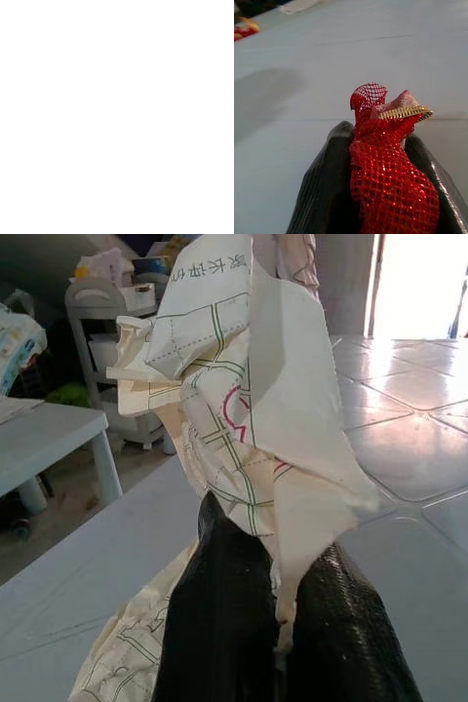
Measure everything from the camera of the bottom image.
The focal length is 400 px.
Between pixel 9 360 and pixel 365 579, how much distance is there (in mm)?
1582

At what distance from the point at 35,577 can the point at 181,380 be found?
0.484 ft

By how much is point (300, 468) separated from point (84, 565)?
16.3cm

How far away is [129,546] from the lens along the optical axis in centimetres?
20.7

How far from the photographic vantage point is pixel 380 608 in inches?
2.48

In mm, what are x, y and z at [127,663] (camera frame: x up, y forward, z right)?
(-50, 101, -27)

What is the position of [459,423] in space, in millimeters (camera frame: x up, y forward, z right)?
(38, 340, 192)

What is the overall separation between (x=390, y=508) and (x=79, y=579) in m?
0.173

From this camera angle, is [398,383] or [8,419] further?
[8,419]

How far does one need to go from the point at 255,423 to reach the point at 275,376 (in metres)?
0.013

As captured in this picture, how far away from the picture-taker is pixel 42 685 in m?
0.137

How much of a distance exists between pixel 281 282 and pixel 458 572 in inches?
5.99

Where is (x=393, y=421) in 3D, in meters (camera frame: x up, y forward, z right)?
(0.042, 0.359, 0.143)

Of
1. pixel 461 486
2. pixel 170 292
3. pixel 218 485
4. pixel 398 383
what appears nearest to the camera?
pixel 218 485

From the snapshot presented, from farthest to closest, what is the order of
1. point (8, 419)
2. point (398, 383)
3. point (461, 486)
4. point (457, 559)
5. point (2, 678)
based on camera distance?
point (8, 419) → point (398, 383) → point (461, 486) → point (457, 559) → point (2, 678)

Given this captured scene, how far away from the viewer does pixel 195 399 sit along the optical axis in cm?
7.7

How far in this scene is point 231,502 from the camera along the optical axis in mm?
68

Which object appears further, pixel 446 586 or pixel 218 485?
pixel 446 586

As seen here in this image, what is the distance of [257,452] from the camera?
0.221 ft

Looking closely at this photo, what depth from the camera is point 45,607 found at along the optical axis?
0.173 m

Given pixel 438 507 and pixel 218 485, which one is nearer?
pixel 218 485

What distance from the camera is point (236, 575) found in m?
0.060

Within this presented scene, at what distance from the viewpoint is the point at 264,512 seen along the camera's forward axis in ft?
0.214
